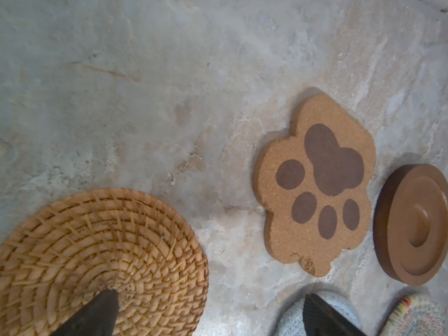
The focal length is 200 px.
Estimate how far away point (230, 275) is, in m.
0.138
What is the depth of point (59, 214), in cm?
10.0
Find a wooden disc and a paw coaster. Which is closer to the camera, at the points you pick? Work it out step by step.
Wooden disc: at (414, 209), depth ≈ 20.4 cm
Paw coaster: at (314, 169), depth ≈ 15.8 cm
Comparison: 15.8 < 20.4
Closer to the camera: paw coaster
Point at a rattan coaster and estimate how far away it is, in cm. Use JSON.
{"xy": [109, 238], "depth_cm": 10.9}
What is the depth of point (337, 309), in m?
0.170
